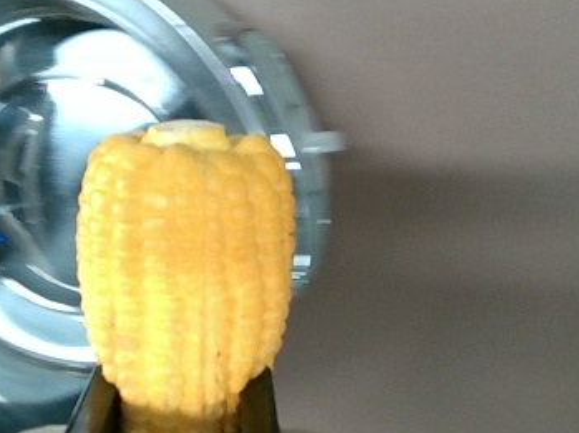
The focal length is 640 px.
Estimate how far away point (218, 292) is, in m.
0.140
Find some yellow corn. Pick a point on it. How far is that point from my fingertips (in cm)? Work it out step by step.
Where the fingertips would meet: pixel (185, 405), depth ~ 16.4 cm
Yellow corn: pixel (184, 271), depth ~ 13.9 cm
Forward = object depth - fingertip depth = 13.9 - 16.4 = -2.5 cm
Right of the fingertips ~ 0.1 cm
Down from the fingertips ~ -3.8 cm
Distance = sqrt(forward**2 + right**2 + down**2) = sqrt((-2.5)**2 + 0.1**2 + (-3.8)**2) = 4.5 cm
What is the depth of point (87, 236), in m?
0.146
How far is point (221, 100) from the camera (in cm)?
23.4
